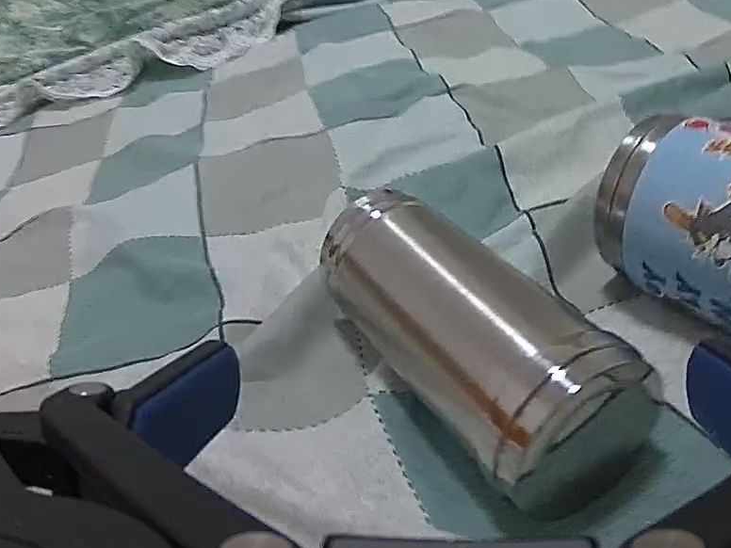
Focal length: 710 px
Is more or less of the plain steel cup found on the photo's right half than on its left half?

more

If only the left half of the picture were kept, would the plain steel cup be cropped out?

yes

